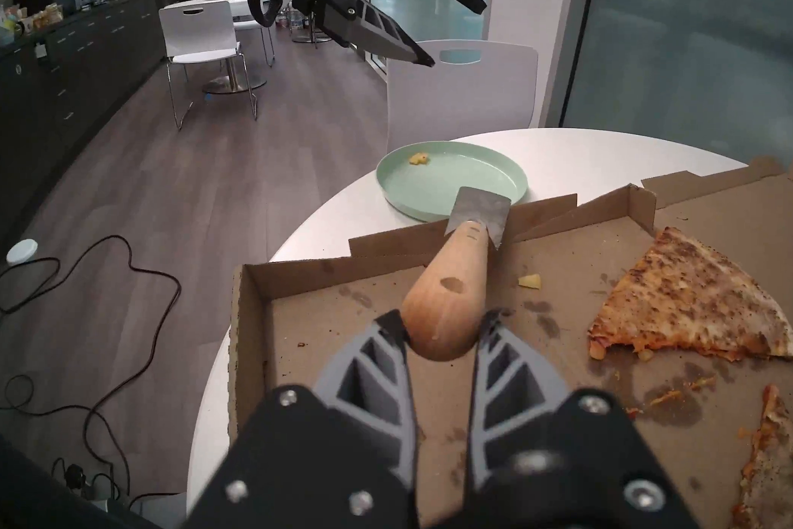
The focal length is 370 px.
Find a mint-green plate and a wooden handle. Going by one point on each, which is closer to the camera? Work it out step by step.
Mint-green plate: at (422, 190), depth ≈ 44.7 cm
Wooden handle: at (442, 310), depth ≈ 10.3 cm
Compare the depths: 10.3 < 44.7
Closer: wooden handle
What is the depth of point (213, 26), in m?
2.149
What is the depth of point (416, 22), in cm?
271.4
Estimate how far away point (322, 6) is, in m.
0.250
